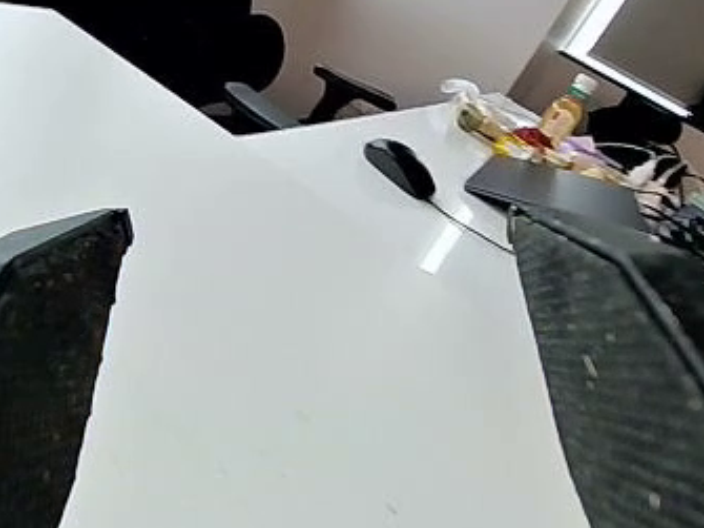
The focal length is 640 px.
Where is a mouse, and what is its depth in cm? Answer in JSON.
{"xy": [391, 156], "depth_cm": 72.9}
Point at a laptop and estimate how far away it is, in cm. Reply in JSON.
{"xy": [513, 184], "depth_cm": 91.4}
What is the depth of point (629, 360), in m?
0.07
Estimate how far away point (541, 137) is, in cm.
120.2
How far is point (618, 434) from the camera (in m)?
0.07
